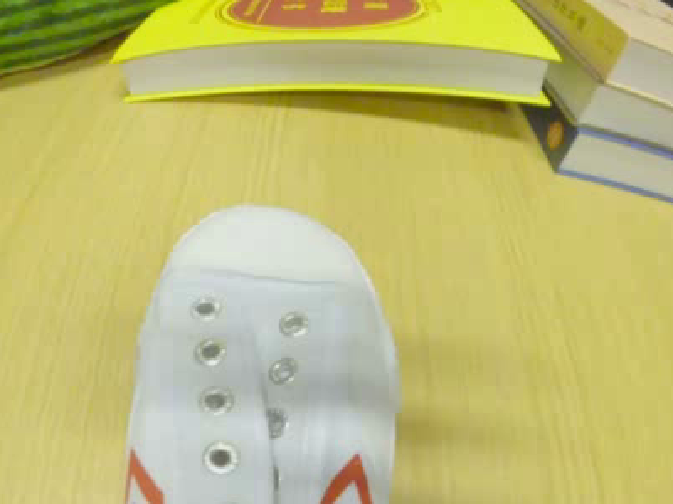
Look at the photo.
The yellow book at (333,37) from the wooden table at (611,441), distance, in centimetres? Close to 29.9 centimetres.
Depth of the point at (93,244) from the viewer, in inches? I'd estimate 9.8 inches.
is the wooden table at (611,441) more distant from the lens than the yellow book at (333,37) No
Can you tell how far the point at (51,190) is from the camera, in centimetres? Roughly 27.4 centimetres from the viewpoint.
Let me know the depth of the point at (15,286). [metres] About 0.222 metres.
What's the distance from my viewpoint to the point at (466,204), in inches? Looks like 11.8 inches.
